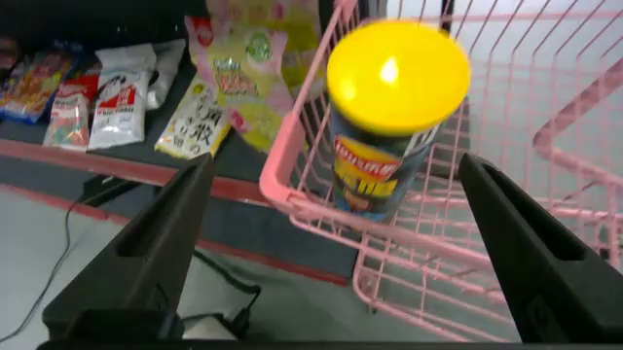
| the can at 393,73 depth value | 15.6 cm. |
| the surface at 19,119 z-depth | 73.5 cm. |
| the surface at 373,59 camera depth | 16.1 cm. |
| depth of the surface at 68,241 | 121.1 cm. |
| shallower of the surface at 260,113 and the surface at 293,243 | The surface at 260,113. |
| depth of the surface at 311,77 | 29.2 cm. |
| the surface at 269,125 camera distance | 46.7 cm. |
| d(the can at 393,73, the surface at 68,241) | 145.2 cm. |
